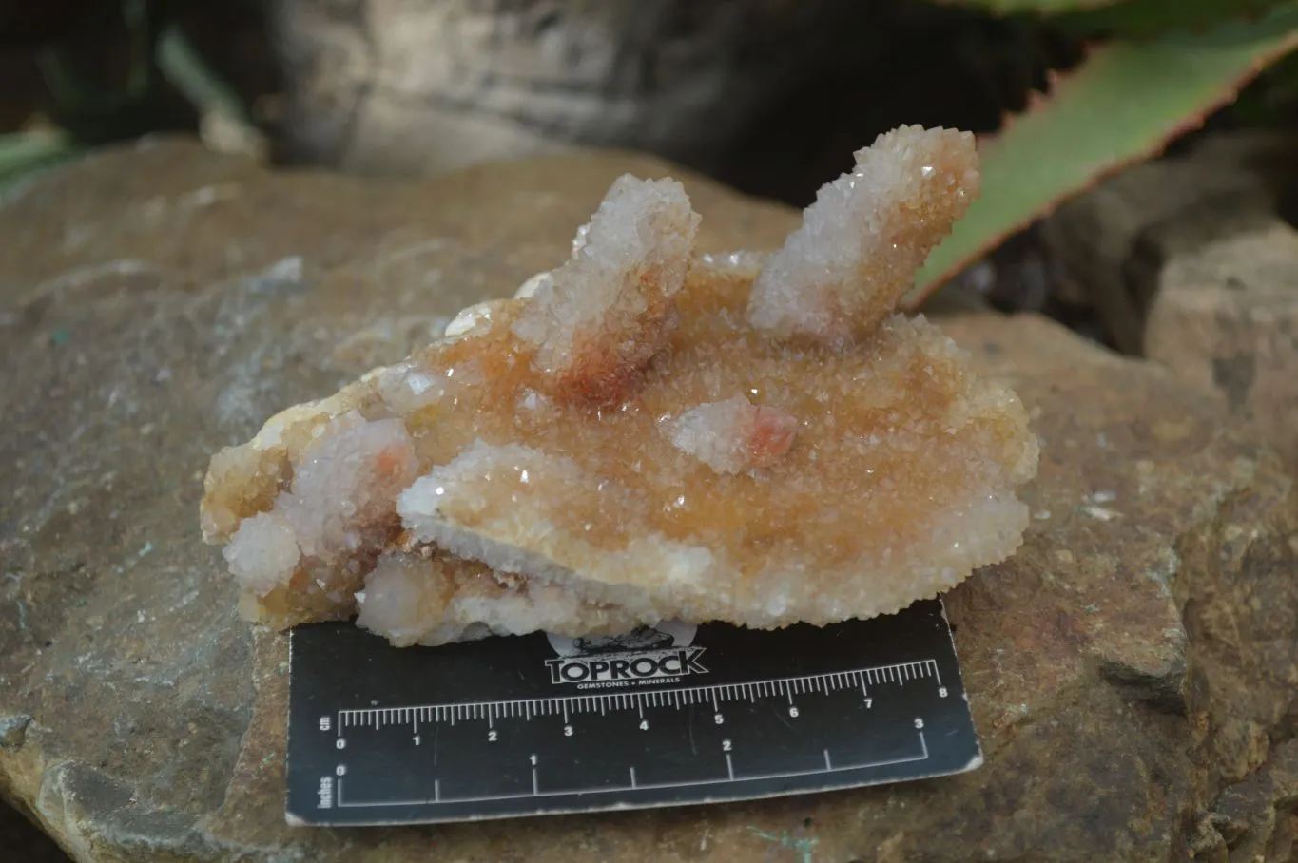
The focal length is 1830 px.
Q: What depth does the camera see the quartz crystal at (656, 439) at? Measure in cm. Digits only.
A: 24.7
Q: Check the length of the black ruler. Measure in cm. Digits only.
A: 9.0
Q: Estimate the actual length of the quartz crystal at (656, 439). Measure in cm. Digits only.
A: 10.6
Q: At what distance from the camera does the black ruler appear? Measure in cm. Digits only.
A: 24.5
